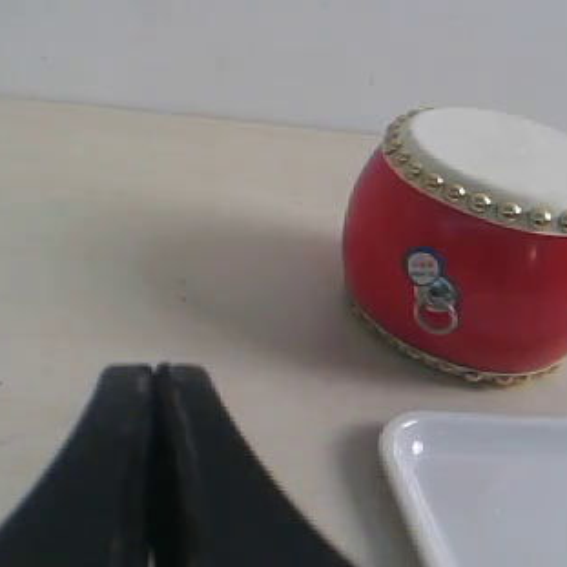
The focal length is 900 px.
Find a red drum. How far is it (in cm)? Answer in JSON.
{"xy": [487, 230], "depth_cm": 44.2}
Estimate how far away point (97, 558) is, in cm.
7.3
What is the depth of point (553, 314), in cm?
45.3
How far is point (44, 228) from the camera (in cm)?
56.9
